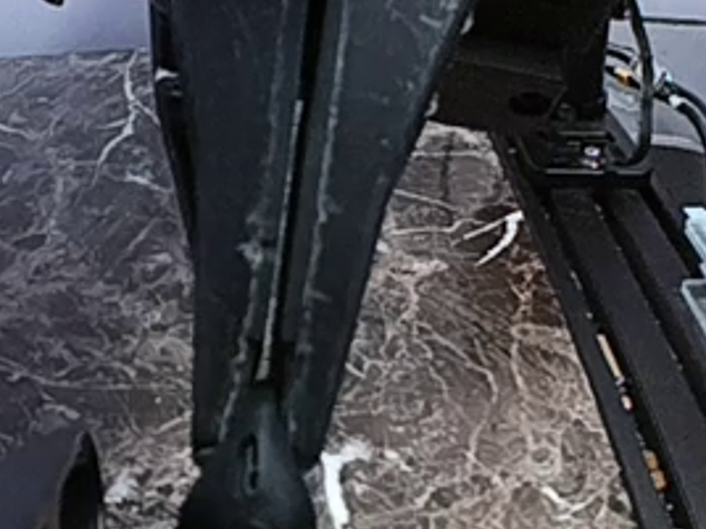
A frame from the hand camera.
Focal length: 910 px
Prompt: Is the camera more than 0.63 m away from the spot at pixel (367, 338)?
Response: No

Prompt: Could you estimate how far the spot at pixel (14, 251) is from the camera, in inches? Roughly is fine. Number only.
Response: 16

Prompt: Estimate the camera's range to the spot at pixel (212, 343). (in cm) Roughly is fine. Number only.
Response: 10

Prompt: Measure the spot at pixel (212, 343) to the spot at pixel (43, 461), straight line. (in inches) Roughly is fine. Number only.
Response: 1

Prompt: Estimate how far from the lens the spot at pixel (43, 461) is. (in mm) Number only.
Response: 96

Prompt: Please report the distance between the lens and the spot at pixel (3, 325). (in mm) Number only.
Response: 356

